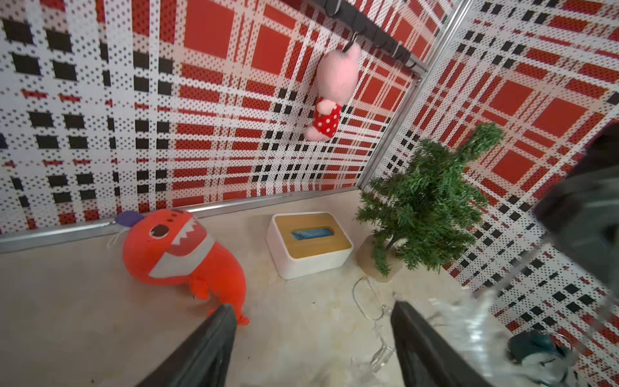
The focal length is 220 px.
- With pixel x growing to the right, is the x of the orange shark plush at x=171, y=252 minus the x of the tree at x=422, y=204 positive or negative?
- negative
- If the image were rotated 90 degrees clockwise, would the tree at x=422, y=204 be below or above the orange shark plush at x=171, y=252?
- below
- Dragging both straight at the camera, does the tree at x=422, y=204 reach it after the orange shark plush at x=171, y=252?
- yes
